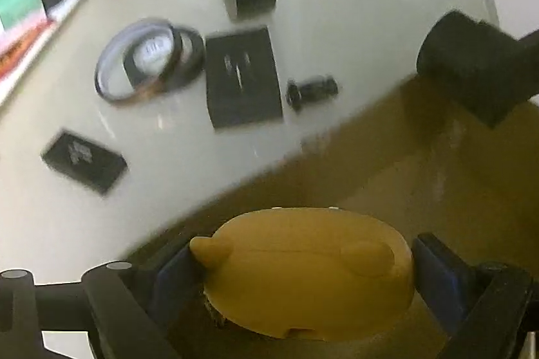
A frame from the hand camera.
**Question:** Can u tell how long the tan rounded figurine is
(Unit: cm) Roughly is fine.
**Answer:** 6

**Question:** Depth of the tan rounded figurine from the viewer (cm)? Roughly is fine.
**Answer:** 13

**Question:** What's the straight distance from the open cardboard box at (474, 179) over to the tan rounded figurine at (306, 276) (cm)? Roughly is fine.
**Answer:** 21

